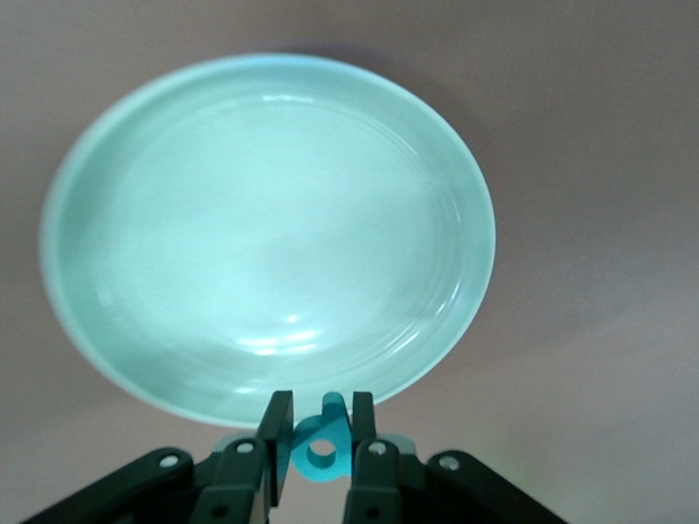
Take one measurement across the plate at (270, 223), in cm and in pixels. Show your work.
Actual size: about 18.9 cm
Edge pixels: (46, 288), (485, 187)
Size in pixels = sqrt((485 - 46)^2 + (288 - 187)^2) = 450 px
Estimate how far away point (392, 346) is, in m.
0.246
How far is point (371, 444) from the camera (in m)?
0.118
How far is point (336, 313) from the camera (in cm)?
23.5
